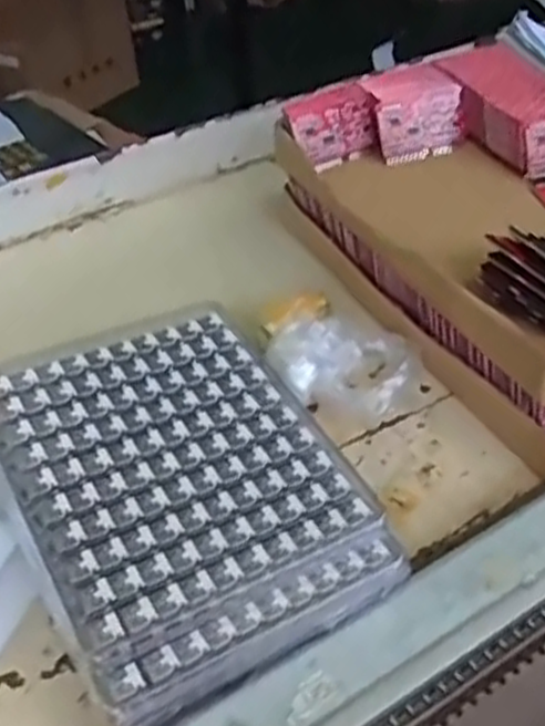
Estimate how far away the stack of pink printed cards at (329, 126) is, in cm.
66.4
